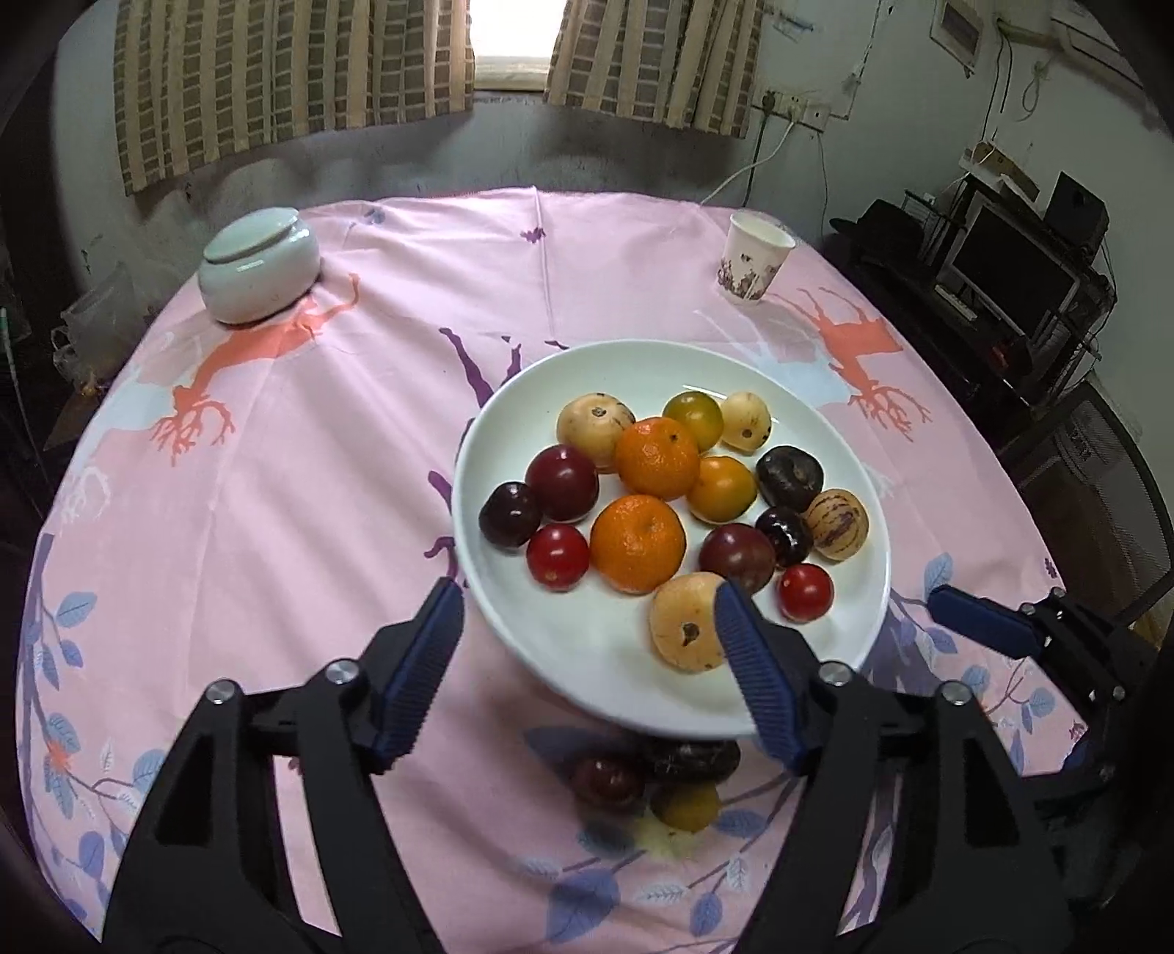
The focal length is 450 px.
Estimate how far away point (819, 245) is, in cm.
117.2
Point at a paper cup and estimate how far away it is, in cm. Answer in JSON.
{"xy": [760, 246], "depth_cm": 38.0}
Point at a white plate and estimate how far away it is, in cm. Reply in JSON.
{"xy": [585, 641], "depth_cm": 20.5}
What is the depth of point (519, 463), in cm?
25.6
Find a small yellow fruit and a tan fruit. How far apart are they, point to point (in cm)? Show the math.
Small yellow fruit: at (743, 412), depth ≈ 27.5 cm
Tan fruit: at (682, 627), depth ≈ 18.8 cm
Difference across the image ≈ 12.1 cm
Depth difference = 27.5 - 18.8 = 8.7 cm
Distance = √(difference across the image² + depth difference²) = √(12.1² + 8.7²) = 14.9 cm
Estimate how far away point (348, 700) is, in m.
0.07
